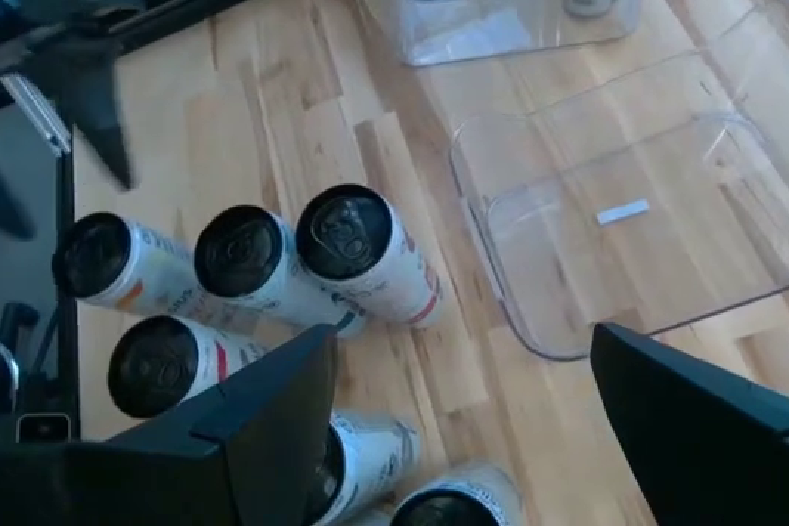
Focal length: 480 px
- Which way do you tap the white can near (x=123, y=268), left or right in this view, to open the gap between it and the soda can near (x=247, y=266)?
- Left.
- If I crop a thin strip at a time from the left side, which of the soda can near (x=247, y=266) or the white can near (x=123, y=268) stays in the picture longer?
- The soda can.
